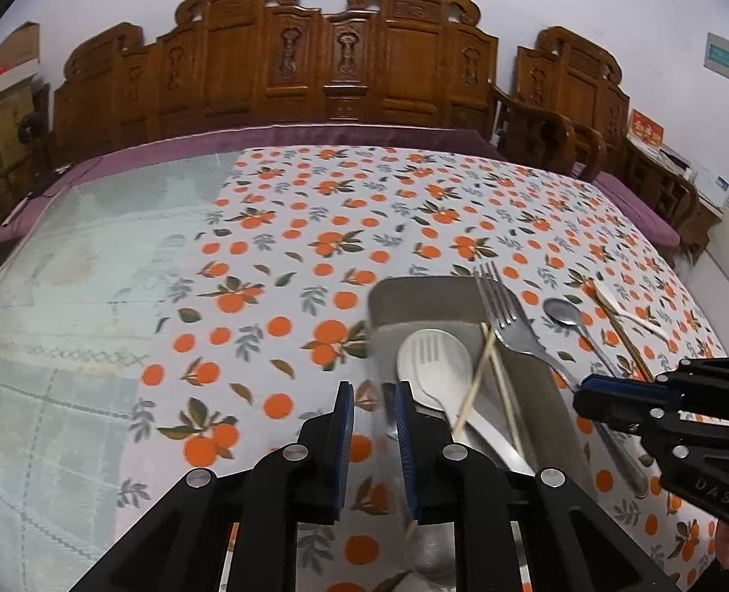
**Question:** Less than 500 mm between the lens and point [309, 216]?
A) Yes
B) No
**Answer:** A) Yes

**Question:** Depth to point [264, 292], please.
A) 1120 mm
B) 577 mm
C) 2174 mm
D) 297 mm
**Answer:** D) 297 mm

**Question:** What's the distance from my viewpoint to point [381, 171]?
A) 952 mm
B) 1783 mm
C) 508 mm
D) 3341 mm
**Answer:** C) 508 mm

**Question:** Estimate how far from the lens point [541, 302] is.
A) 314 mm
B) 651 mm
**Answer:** A) 314 mm

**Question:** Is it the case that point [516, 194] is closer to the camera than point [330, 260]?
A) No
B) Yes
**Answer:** A) No

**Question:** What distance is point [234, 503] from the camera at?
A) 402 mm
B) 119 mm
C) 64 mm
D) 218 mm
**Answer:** C) 64 mm

